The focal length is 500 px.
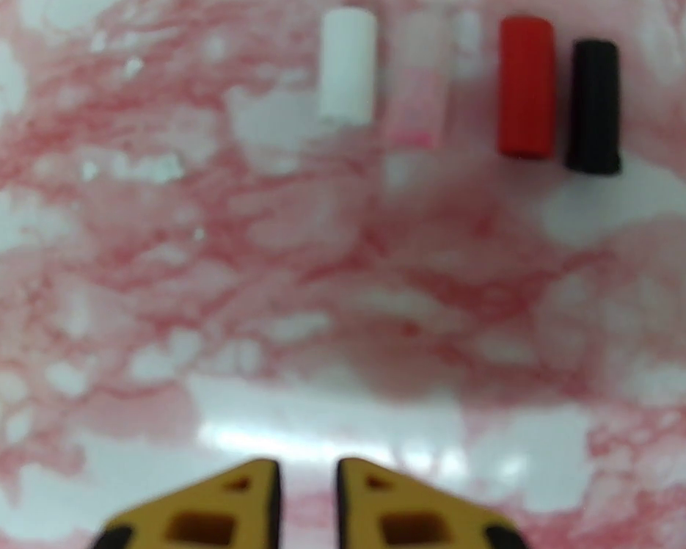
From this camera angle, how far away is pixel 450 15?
12.5 centimetres

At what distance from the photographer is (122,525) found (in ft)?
0.202

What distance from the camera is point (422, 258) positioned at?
0.442 ft

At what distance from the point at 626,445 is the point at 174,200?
16.7 cm

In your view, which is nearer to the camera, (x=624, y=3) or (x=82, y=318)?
(x=624, y=3)

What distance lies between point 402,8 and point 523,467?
145 mm

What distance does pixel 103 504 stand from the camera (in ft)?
0.521

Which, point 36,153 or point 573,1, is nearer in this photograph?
point 573,1

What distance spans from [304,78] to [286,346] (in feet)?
0.255

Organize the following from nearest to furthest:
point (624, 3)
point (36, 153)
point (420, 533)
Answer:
point (420, 533)
point (624, 3)
point (36, 153)

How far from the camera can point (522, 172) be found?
12.9cm

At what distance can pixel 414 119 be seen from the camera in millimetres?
124

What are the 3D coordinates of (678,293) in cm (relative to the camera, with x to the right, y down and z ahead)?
(10.7, 0.8, 12.7)

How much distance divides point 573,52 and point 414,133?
0.054 m

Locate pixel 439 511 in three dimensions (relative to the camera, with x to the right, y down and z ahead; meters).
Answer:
(0.016, 0.038, 0.070)

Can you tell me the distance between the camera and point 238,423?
0.482 ft

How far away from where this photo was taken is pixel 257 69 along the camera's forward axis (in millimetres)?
133
